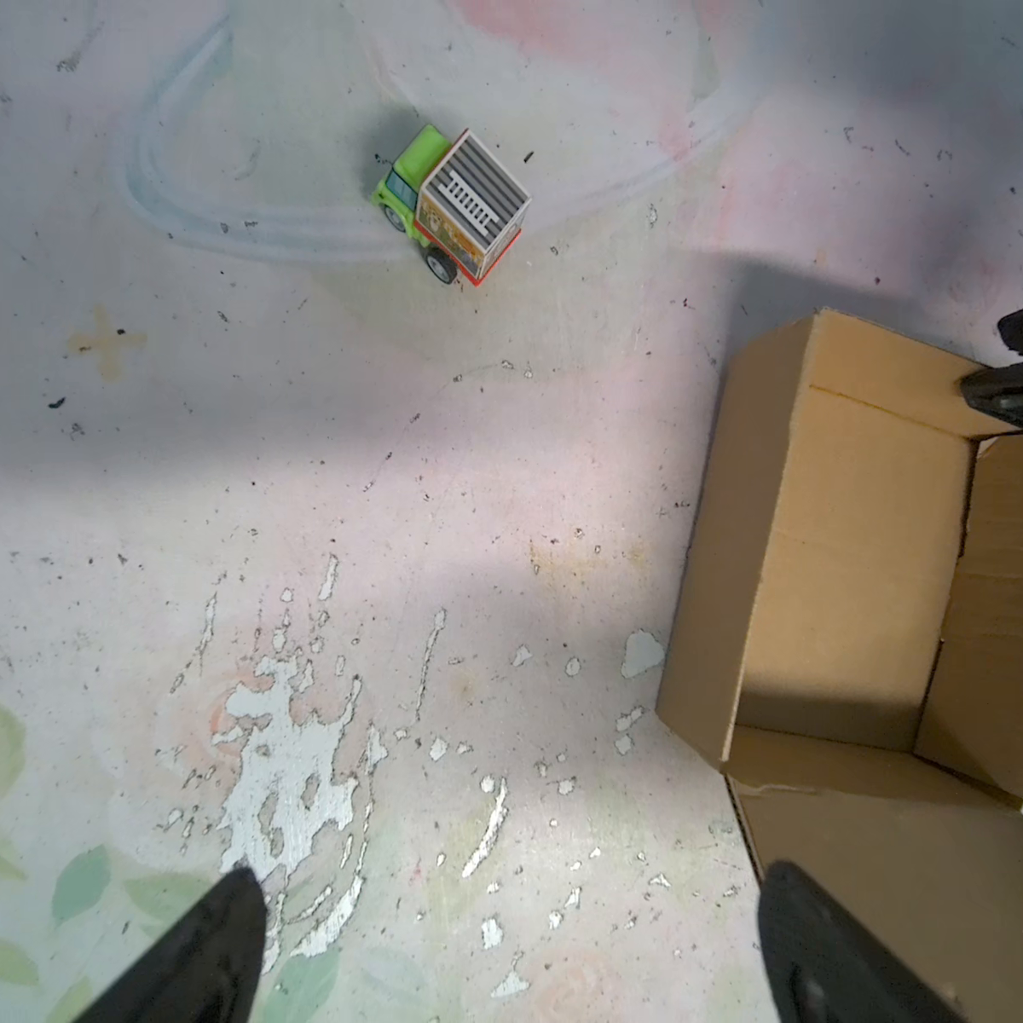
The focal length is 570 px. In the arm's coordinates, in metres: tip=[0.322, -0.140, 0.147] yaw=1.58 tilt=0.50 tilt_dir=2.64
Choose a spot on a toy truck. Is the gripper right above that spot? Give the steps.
Toy truck: pixel (447, 197)
Going straight down, the gripper lands at: (410, 683)
Offset right in the image ≈ 0.009 m
Offset up in the image ≈ 0.160 m
Image right, in the arm's axes = (cos(yaw), sin(yaw)) = (cos(1.58), sin(1.58)) = (-0.009, 1.000)
Image up, in the arm's axes = (-sin(yaw), cos(yaw)) = (-1.000, -0.009)
Move = offset right · image right + offset up · image up = 0.009 · (-0.009, 1.000) + 0.160 · (-1.000, -0.009) = (-0.160, 0.008) m
Goal = tip + move = (0.322, -0.140) + (-0.160, 0.008) = (0.162, -0.132) m
Distance to move = √((-0.160)² + 0.008²) = 0.160 m
Lined up (within 0.02 m)? 0.160 ≥ 0.02, so no
